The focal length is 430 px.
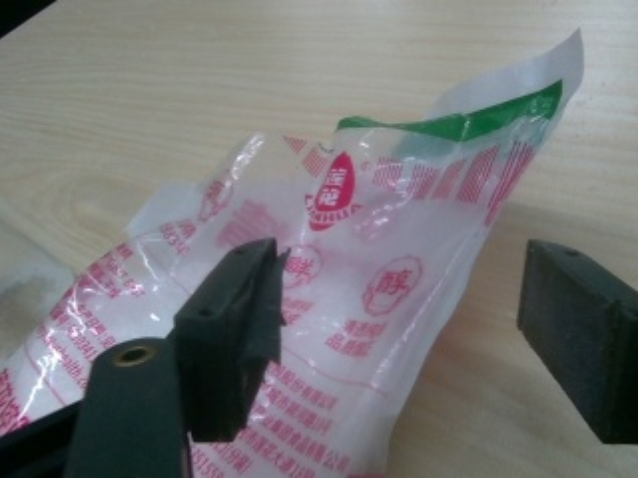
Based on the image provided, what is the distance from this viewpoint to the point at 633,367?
0.063 meters

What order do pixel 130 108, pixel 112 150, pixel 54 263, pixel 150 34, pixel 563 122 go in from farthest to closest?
1. pixel 150 34
2. pixel 130 108
3. pixel 112 150
4. pixel 54 263
5. pixel 563 122

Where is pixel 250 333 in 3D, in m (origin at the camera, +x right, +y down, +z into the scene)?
(-0.011, 0.016, 0.075)

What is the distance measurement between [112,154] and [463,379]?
0.252 meters

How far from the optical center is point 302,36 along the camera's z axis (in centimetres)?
30.4

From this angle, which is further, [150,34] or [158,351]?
[150,34]

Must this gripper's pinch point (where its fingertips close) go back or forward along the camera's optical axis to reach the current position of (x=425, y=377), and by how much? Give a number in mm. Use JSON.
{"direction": "forward", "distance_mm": 25}

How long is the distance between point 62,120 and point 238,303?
0.338m

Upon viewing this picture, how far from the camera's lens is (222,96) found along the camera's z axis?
28.6cm

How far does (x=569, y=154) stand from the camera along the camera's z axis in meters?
0.168

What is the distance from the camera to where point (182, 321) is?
6.7 cm

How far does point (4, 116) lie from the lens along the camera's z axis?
15.00 inches

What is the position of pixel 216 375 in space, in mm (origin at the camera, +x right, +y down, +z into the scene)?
(-15, 21, 68)

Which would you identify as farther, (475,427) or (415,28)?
(415,28)

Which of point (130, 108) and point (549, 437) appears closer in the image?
point (549, 437)

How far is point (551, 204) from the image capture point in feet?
0.514

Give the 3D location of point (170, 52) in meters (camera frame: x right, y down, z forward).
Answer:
(-0.118, -0.149, 0.358)

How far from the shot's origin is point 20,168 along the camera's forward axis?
31.5cm

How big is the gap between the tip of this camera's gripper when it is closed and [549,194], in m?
0.088

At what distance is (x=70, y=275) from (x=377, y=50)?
0.687ft

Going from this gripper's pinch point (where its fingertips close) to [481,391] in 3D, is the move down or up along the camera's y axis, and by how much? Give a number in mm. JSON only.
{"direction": "down", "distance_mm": 40}

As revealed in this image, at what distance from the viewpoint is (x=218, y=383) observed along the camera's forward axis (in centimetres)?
6.8

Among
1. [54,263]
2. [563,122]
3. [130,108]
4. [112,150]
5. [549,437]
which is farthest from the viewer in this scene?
[130,108]

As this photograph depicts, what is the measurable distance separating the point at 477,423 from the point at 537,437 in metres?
0.016

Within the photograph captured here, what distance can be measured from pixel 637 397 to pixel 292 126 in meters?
0.207

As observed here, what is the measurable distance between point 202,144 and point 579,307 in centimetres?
22.9

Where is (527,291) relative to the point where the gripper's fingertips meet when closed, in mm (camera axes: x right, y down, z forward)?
(26, 5, -19)
